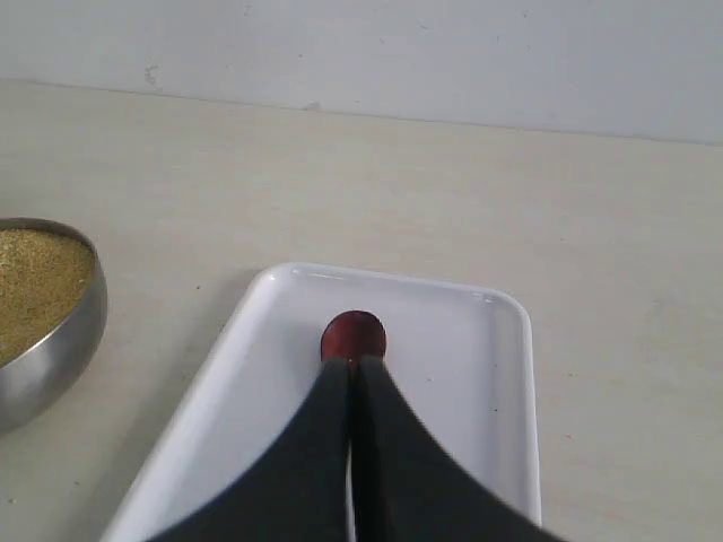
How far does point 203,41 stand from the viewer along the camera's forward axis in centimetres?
66.6

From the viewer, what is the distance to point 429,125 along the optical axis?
2.166 ft

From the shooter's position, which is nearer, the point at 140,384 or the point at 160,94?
the point at 140,384

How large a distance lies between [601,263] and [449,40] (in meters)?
0.310

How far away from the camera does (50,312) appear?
31.6 cm

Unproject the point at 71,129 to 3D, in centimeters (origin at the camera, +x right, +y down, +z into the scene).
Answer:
(-34.0, -14.0, 66.5)

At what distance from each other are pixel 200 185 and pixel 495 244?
289 millimetres

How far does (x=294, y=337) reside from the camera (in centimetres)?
37.6

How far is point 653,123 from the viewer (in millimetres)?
626

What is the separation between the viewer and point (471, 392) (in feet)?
1.109

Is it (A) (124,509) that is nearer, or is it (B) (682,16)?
(A) (124,509)

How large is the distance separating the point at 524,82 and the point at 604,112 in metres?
0.096

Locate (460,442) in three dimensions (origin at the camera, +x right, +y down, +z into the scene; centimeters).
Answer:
(5.6, 10.8, 31.0)

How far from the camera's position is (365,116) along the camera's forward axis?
0.683 metres

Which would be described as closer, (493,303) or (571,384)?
(571,384)

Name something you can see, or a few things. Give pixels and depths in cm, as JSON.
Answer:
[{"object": "tray", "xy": [452, 373], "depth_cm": 35.1}]

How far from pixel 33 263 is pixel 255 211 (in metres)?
0.200

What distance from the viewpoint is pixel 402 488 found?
0.229 ft
